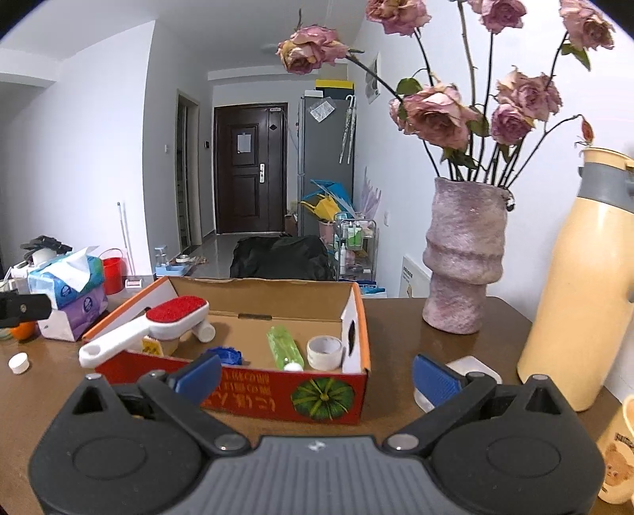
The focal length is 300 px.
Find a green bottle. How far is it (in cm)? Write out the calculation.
Pixel: (283, 346)
Opposite edges: (272, 354), (296, 345)
Span in the image = sqrt((296 - 272)^2 + (354 - 345)^2) = 26 px
Real span ≈ 3.4 cm
Distance = focal length * real span / span in the image = 300 * 3.4 / 26 = 39.2 cm
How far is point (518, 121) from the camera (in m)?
0.244
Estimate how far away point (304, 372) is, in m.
0.255
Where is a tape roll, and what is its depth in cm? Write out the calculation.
Pixel: (325, 350)
Opposite edges: (306, 353), (342, 353)
Span in the image = 342 - 306 = 36 px
Real span ≈ 4.6 cm
Distance = focal length * real span / span in the image = 300 * 4.6 / 36 = 38.3 cm
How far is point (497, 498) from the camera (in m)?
0.034
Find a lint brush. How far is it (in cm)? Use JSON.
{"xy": [158, 322], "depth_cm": 31.7}
